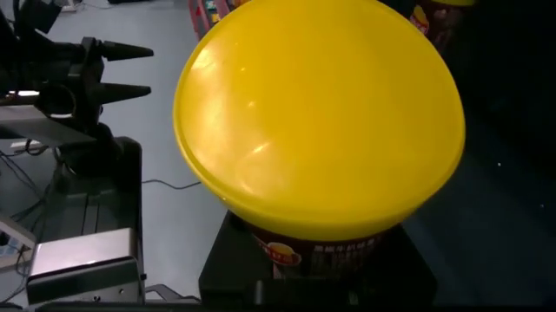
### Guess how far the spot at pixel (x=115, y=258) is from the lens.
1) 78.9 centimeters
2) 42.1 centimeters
2

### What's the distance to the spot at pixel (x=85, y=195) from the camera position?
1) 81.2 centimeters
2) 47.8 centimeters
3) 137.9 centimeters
2

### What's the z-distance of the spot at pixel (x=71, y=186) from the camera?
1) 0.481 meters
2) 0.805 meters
1

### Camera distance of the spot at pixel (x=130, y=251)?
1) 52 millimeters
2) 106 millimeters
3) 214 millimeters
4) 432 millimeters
4

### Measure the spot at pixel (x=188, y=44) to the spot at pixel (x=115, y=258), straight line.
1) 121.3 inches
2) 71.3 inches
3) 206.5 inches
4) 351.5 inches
2

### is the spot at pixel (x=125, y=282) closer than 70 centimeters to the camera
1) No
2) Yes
2

